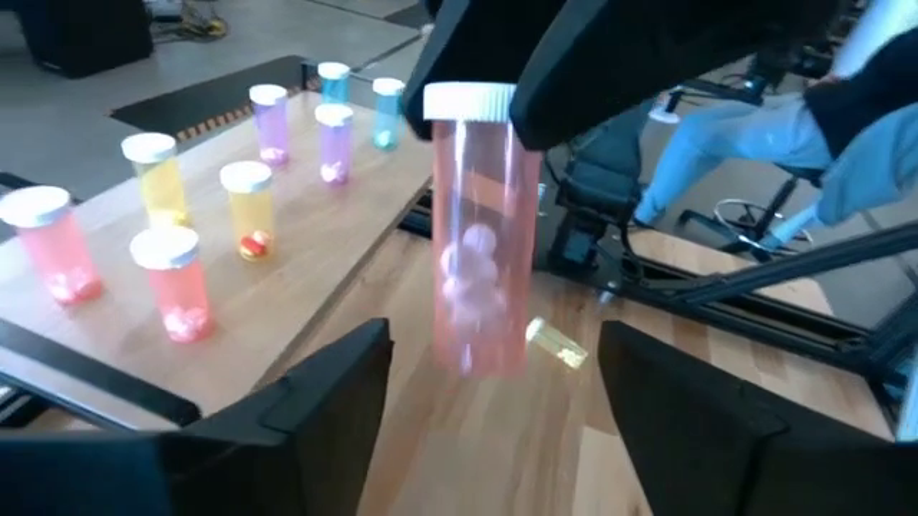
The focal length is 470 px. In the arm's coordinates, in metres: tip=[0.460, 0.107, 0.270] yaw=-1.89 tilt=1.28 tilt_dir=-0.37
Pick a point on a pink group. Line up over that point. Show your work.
Pink group: pixel (52, 245)
Going straight down, the gripper lands: below the image
Error right in the image: about -0.210 m
Error up in the image: about 0.119 m
Image right, in the arm's axes = (cos(yaw), sin(yaw)) = (cos(-1.89), sin(-1.89)) = (-0.314, -0.949)
Image up, in the arm's axes = (-sin(yaw), cos(yaw)) = (0.949, -0.314)
Move = error right * image right + error up * image up = -0.210 * (-0.314, -0.949) + 0.119 * (0.949, -0.314) = (0.179, 0.162) m
Target = tip + move = (0.460, 0.107) + (0.179, 0.162) = (0.639, 0.269) m
Distance to move = sqrt(0.179^2 + 0.162^2) = 0.241 m
Lined up to begin with (within 0.02 m)? 0.241 >= 0.02, so no
